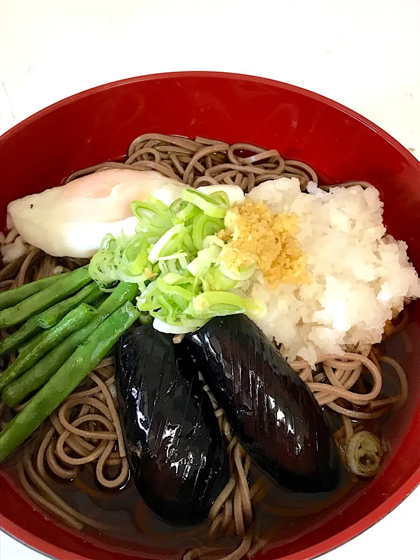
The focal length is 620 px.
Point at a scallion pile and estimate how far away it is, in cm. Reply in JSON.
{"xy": [176, 264], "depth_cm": 26.0}
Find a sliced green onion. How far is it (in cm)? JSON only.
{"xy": [224, 306], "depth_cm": 25.3}
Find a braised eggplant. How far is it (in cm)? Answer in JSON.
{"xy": [169, 428], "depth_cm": 23.7}
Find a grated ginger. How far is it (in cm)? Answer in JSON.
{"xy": [264, 243], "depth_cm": 25.2}
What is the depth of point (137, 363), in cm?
24.6
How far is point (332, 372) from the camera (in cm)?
27.7
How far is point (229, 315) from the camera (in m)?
0.255
